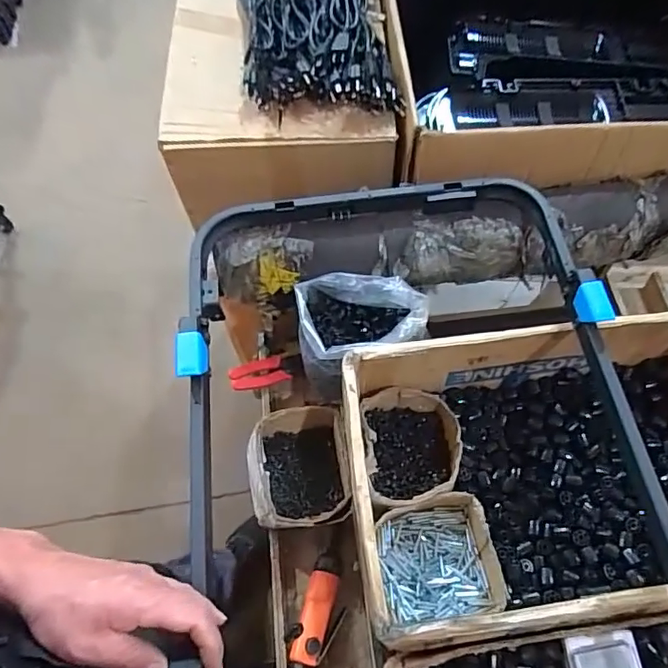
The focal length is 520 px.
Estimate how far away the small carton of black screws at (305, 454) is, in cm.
76.8
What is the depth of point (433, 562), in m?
0.651
